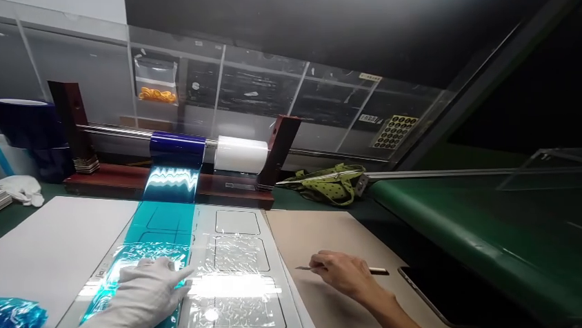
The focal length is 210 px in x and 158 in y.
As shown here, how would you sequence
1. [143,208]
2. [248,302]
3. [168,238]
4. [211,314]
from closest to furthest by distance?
[211,314] < [248,302] < [168,238] < [143,208]

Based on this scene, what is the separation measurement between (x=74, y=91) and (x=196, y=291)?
60.2 cm

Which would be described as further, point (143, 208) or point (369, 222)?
point (369, 222)

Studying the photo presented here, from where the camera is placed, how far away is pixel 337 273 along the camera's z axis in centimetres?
32.8

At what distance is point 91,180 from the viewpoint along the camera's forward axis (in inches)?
18.47

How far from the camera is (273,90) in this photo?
661 millimetres

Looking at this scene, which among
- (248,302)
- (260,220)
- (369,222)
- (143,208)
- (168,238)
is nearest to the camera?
(248,302)

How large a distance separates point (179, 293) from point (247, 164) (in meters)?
0.408

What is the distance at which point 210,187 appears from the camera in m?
0.519

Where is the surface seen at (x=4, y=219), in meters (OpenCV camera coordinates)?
(-0.599, 0.142, 0.306)

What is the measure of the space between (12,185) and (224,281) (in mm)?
619

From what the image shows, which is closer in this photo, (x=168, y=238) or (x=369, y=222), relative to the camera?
(x=168, y=238)

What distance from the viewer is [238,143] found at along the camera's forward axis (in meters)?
0.561

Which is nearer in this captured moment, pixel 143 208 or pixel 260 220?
pixel 143 208

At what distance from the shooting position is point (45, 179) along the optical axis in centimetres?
47.5

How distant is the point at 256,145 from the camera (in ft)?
1.898

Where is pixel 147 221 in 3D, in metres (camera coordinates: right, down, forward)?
(-0.337, 0.173, 0.423)

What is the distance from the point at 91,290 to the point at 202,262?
0.606 feet

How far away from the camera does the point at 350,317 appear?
349mm

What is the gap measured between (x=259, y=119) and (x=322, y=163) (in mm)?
336

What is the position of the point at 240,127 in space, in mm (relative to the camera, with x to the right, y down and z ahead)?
(-179, -164, 761)

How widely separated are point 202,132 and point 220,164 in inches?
8.04

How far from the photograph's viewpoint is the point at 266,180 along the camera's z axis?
2.039 ft
